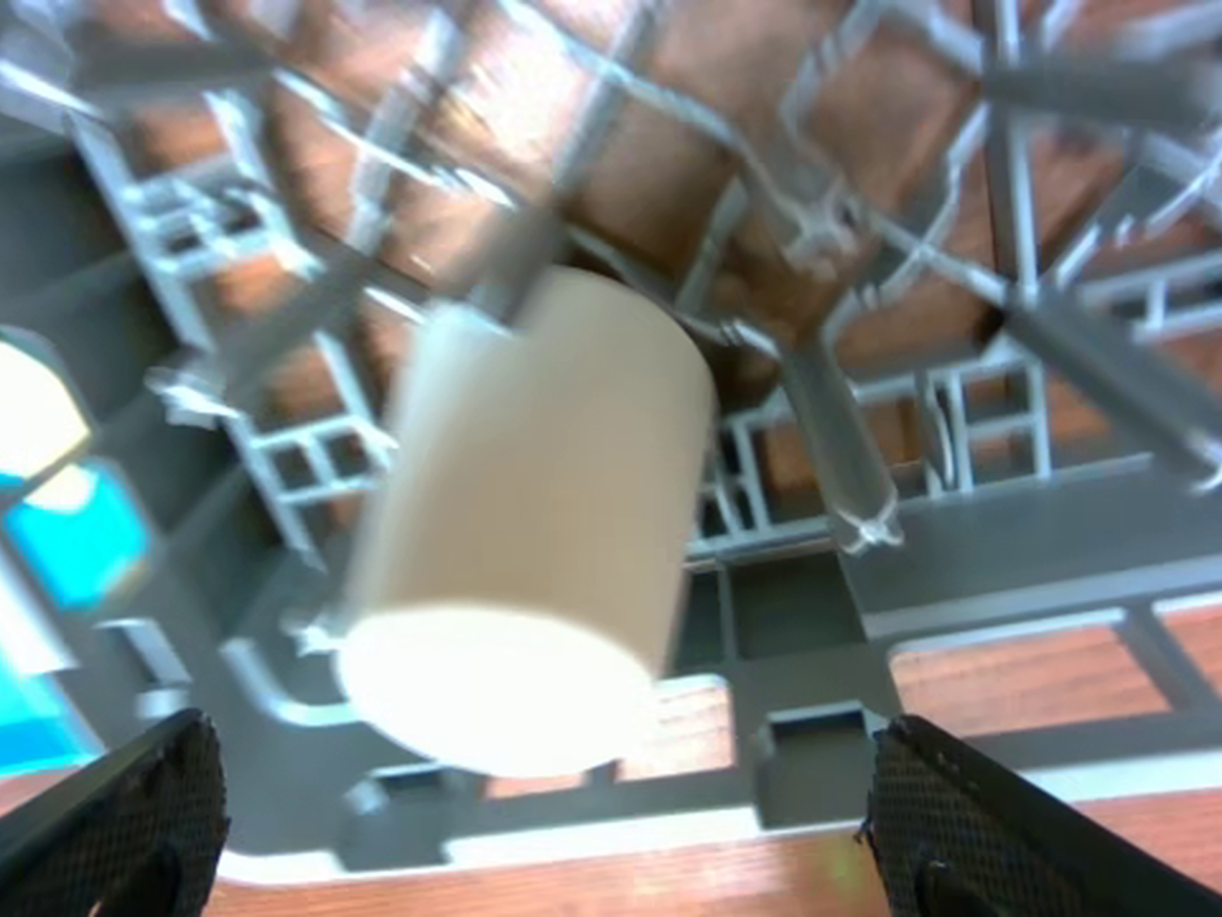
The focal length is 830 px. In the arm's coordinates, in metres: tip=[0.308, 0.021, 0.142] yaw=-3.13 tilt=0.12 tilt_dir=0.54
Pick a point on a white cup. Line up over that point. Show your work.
White cup: at (533, 510)
Spot straight below the gripper: (579, 506)
Offset right in the image: about -0.008 m
Offset up in the image: about 0.000 m
Image right, in the arm's axes = (cos(yaw), sin(yaw)) = (cos(-3.13), sin(-3.13)) = (-1.000, -0.012)
Image up, in the arm's axes = (-sin(yaw), cos(yaw)) = (0.012, -1.000)
Move = offset right * image right + offset up * image up = -0.008 * (-1.000, -0.012) + 0.000 * (0.012, -1.000) = (0.008, 0.000) m
Goal = tip + move = (0.308, 0.021) + (0.008, 0.000) = (0.316, 0.021) m
Distance to move = sqrt(0.008^2 + 0.000^2) = 0.008 m
Lined up before the move (within 0.02 m)? 0.008 < 0.02, so yes
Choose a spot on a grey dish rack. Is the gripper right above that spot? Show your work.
Grey dish rack: at (961, 551)
Spot straight below the gripper: (579, 506)
Offset right in the image: about 0.091 m
Offset up in the image: about -0.040 m
Image right, in the arm's axes = (cos(yaw), sin(yaw)) = (cos(-3.13), sin(-3.13)) = (-1.000, -0.012)
Image up, in the arm's axes = (-sin(yaw), cos(yaw)) = (0.012, -1.000)
Move = offset right * image right + offset up * image up = 0.091 * (-1.000, -0.012) + (-0.040) * (0.012, -1.000) = (-0.091, 0.039) m
Goal = tip + move = (0.308, 0.021) + (-0.091, 0.039) = (0.217, 0.060) m
Distance to move = sqrt((-0.091)^2 + 0.039^2) = 0.099 m
Lined up (within 0.02 m)? 0.099 >= 0.02, so no
